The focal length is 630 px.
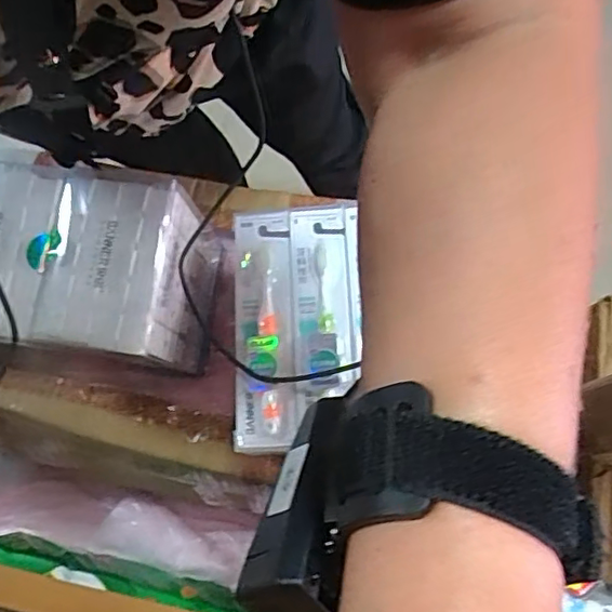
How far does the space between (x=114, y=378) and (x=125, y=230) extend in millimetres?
258

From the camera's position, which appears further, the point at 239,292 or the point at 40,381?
the point at 40,381

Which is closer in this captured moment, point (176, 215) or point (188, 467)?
point (176, 215)

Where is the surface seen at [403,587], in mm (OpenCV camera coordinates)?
(21, 61, 137)

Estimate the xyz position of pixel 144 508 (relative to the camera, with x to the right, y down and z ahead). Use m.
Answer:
(-0.235, 0.295, 0.916)

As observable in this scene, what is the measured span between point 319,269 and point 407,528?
19.50 inches

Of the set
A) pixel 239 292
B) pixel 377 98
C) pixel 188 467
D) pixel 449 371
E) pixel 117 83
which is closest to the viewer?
pixel 449 371

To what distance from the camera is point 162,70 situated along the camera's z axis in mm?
437

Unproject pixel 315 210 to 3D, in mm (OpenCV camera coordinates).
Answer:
(10, -100, 655)

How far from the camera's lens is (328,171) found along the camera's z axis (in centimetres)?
99.2

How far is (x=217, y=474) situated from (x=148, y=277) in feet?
0.867

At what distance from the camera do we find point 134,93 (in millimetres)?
446

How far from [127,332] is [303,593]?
0.407 m

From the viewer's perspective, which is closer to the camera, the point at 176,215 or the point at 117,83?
the point at 117,83

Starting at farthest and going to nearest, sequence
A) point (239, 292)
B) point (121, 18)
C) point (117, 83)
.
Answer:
point (239, 292) > point (117, 83) > point (121, 18)

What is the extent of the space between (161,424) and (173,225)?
0.269 metres

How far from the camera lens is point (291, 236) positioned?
654mm

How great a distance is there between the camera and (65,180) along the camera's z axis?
58.2 centimetres

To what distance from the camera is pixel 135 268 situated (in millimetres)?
564

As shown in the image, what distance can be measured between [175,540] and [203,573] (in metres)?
0.062

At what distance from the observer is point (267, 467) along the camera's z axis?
690mm

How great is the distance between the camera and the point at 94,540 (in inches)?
35.11

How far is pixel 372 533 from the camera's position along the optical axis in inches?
5.99
